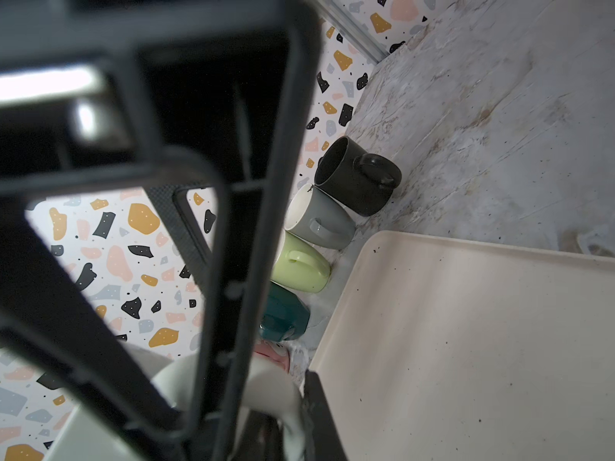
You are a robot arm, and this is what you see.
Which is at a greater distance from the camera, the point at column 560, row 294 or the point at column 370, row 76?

the point at column 370, row 76

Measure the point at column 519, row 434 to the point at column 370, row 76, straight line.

71.5 centimetres

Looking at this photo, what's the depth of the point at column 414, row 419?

22.7 centimetres

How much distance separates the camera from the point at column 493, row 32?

37.3 centimetres

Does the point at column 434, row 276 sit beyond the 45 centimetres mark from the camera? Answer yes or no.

no

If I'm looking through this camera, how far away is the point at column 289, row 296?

42.5 centimetres

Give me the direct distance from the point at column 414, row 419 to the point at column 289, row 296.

24.1 centimetres

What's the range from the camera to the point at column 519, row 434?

17.0 centimetres

